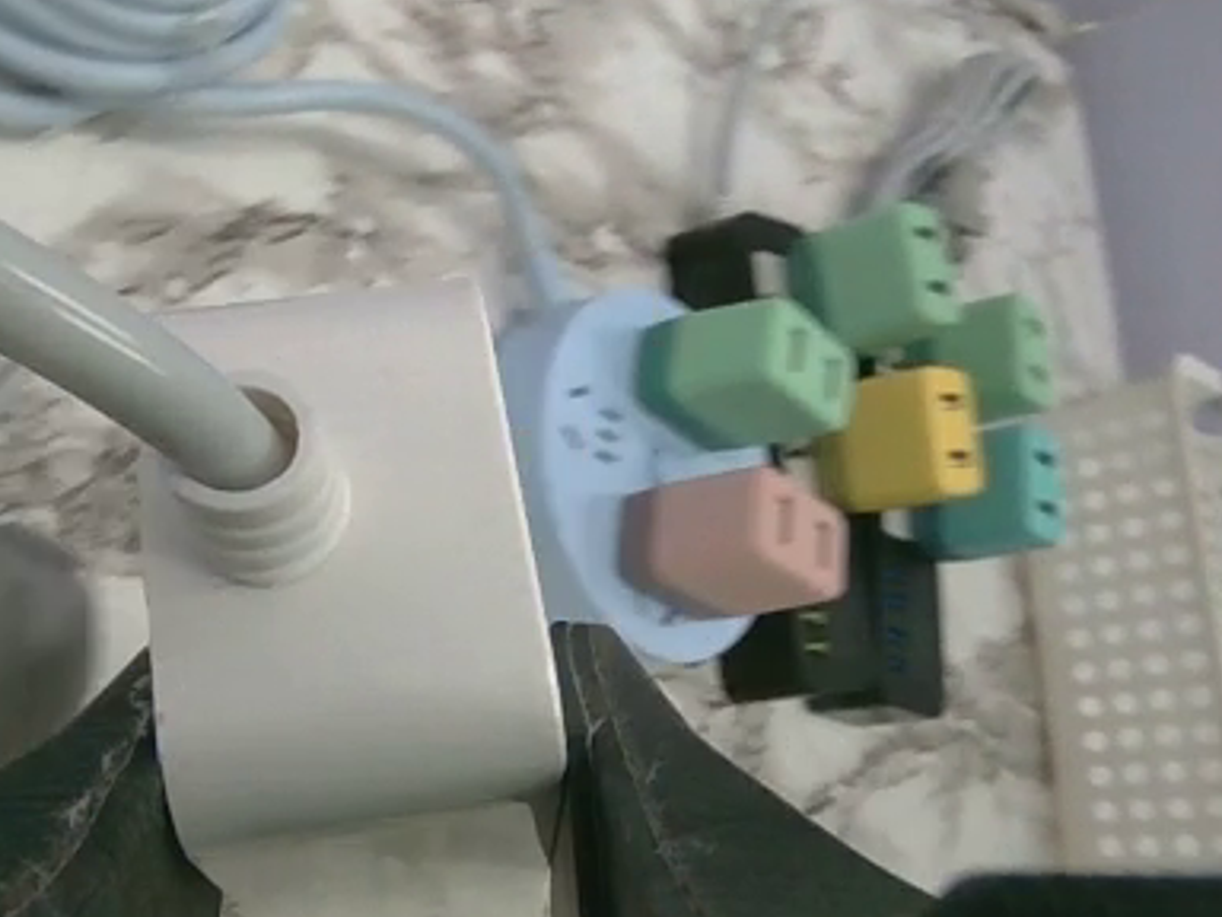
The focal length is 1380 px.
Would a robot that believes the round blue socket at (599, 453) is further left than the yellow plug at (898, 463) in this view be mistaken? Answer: No.
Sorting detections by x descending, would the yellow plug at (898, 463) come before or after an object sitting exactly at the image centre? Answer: Before.
